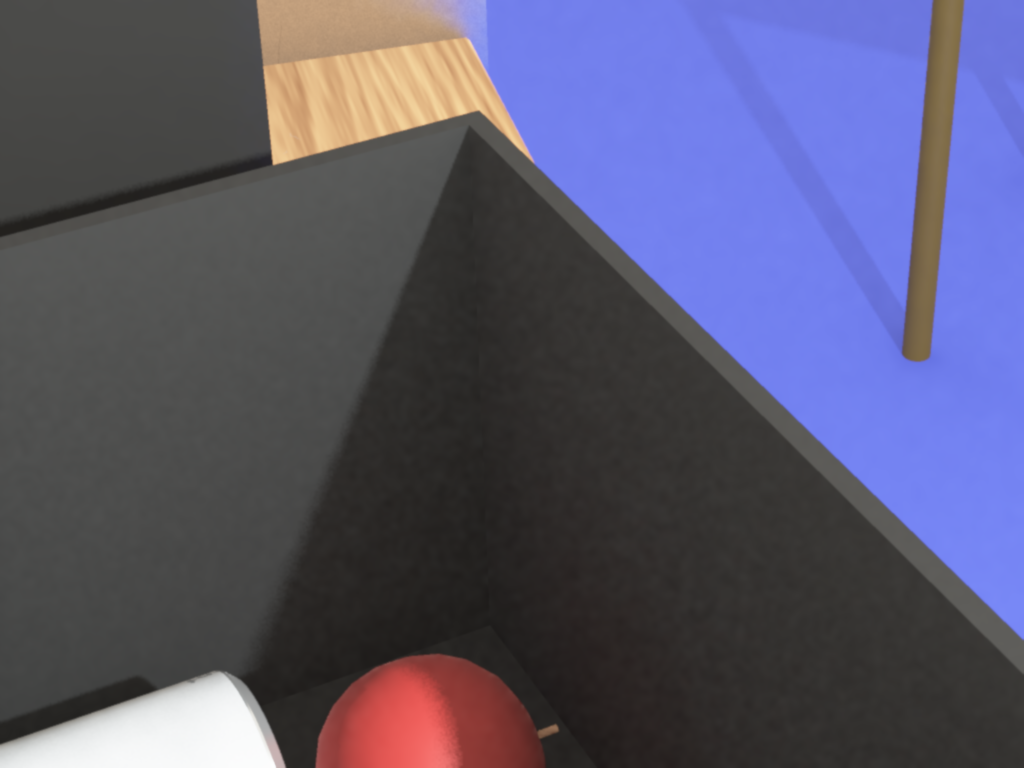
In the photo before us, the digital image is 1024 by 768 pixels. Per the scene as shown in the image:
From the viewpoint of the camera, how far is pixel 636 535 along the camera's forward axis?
72.9cm

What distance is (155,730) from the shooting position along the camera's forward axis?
0.738 meters

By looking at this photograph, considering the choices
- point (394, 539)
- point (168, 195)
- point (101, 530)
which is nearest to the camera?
point (168, 195)

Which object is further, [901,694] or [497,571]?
[497,571]

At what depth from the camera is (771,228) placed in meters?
2.468

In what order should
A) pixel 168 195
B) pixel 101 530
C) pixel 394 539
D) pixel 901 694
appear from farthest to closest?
pixel 394 539 → pixel 101 530 → pixel 168 195 → pixel 901 694

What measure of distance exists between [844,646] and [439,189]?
22.8 centimetres

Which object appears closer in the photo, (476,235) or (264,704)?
(476,235)

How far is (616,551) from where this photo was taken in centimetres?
74.8

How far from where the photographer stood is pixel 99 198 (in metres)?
0.838

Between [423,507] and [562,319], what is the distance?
13.2cm

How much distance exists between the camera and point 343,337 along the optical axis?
780mm

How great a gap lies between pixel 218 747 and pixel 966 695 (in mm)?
266

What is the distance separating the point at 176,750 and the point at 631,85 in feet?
6.786

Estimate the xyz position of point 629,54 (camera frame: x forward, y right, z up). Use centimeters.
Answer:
(279.6, 14.1, 39.6)

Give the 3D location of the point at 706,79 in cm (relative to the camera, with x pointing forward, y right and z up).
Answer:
(274.0, 22.9, 35.8)

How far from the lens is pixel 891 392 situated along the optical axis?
2224 millimetres

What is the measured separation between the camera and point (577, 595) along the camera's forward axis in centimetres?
79.1

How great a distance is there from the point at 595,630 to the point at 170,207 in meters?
0.202

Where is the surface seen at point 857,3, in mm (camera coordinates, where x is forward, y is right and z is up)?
(2890, 429, 472)

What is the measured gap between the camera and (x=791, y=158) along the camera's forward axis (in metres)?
2.586

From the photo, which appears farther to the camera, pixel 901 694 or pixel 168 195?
pixel 168 195

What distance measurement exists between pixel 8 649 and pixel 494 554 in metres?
0.181
